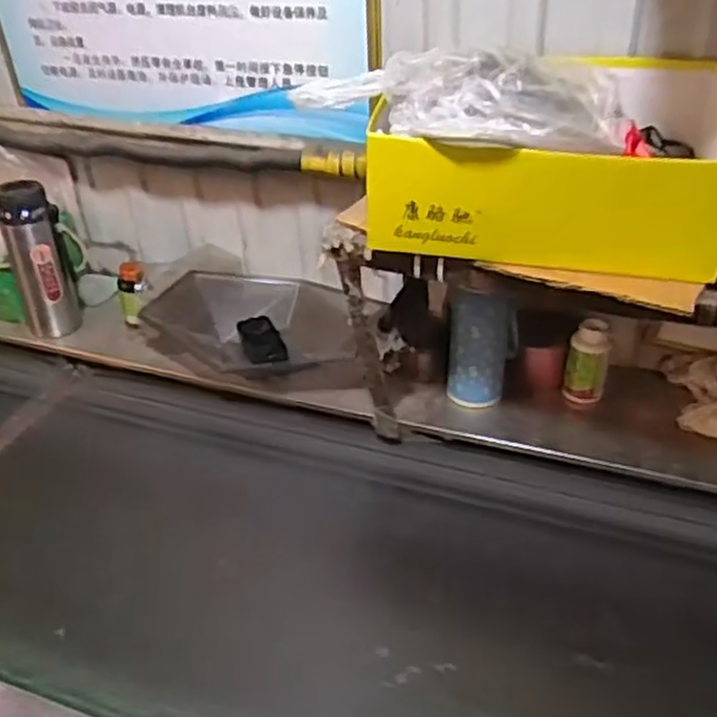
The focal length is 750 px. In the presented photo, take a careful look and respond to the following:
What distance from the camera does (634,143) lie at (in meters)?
0.783

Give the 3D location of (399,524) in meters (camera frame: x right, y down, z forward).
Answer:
(0.048, 0.192, 0.863)

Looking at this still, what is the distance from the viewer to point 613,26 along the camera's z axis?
2.759ft

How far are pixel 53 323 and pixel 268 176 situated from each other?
400 mm

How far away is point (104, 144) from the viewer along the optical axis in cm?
111.3

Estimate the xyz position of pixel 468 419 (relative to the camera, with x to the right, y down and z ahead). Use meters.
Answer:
(0.143, 0.080, 0.977)

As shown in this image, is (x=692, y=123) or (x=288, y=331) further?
(x=288, y=331)

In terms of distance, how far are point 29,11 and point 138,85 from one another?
0.184 m

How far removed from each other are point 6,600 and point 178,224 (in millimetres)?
634

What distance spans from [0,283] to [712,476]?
1.020m

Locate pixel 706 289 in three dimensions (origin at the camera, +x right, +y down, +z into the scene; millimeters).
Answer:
(327, -64, 713)

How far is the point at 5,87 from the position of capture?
3.804 ft

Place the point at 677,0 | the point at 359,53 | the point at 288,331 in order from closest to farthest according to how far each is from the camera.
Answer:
the point at 677,0, the point at 359,53, the point at 288,331

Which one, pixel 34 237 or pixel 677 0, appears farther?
pixel 34 237

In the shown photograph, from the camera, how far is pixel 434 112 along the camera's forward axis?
72.1 cm

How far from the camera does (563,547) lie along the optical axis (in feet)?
2.618

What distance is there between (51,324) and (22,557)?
0.424 meters

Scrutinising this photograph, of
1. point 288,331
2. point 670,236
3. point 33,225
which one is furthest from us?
point 288,331

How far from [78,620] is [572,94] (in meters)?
0.756

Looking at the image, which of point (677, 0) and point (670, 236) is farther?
point (677, 0)

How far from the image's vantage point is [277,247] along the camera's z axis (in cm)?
116.5

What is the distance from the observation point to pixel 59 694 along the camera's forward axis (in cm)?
65.5

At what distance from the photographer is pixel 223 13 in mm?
971
